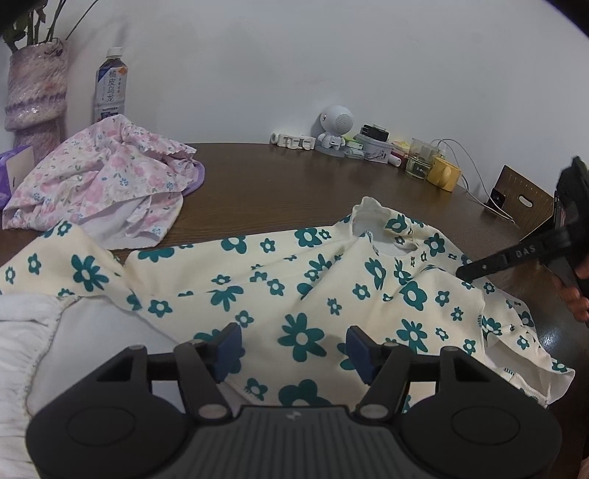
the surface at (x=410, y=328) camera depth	19.9 cm
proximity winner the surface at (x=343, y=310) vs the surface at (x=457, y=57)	the surface at (x=343, y=310)
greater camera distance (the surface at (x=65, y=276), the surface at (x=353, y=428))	the surface at (x=65, y=276)
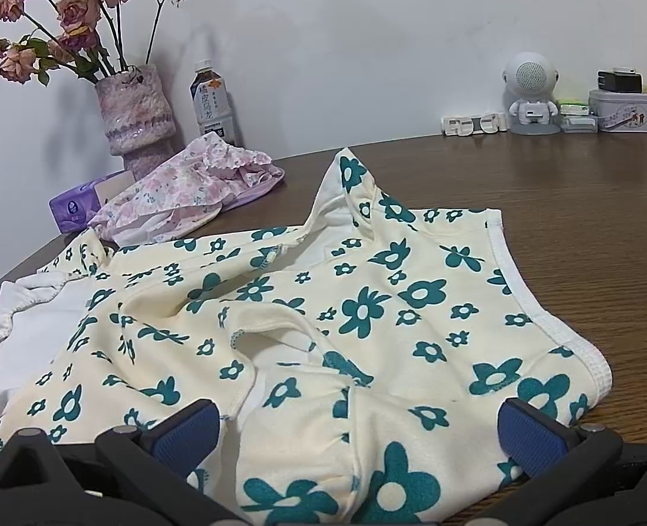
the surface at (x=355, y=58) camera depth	69.0 cm
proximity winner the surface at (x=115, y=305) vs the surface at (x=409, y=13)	the surface at (x=115, y=305)
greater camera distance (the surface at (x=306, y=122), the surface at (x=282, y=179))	the surface at (x=306, y=122)
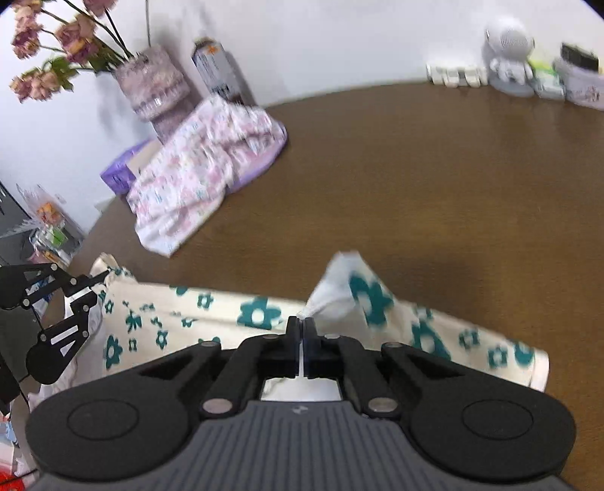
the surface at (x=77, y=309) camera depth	23.0 cm
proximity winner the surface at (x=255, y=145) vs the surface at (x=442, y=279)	the surface at (x=442, y=279)
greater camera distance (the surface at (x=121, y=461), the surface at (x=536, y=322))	the surface at (x=536, y=322)
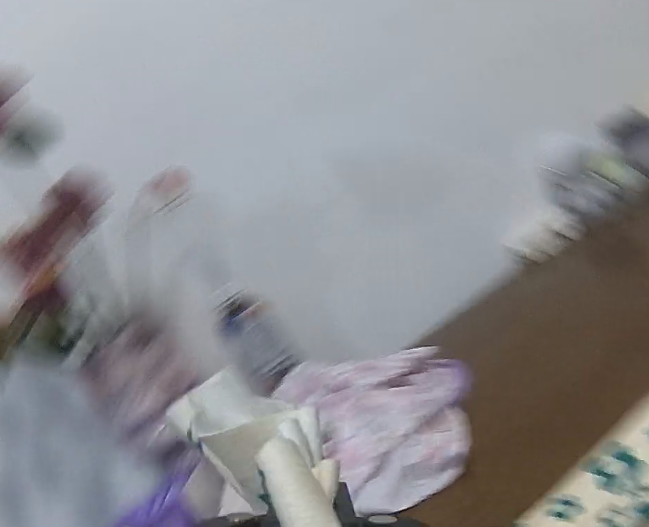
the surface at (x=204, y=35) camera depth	69.3 cm
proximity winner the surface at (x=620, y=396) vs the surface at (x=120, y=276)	the surface at (x=620, y=396)
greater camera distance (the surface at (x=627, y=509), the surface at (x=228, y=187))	the surface at (x=228, y=187)
